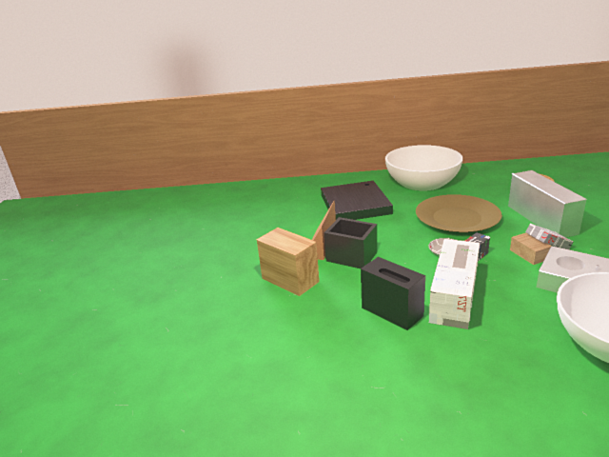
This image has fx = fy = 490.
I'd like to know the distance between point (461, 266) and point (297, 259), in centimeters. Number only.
25.6
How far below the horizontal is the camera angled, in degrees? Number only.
28
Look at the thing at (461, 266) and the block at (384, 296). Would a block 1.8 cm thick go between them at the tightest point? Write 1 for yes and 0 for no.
0
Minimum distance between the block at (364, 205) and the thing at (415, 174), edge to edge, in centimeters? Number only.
4.2
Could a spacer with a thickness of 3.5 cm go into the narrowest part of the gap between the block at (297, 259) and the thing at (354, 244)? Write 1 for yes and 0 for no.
1
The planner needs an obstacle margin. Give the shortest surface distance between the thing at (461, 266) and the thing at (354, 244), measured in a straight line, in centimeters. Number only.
12.5
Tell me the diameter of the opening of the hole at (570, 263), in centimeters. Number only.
4.1
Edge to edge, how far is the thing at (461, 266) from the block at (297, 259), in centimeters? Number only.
19.7
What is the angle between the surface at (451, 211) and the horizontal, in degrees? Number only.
1
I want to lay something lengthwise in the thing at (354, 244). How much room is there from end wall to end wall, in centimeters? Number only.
6.4
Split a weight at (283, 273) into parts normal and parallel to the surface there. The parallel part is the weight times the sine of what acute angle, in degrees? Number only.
90
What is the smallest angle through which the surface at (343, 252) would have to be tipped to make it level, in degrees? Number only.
90
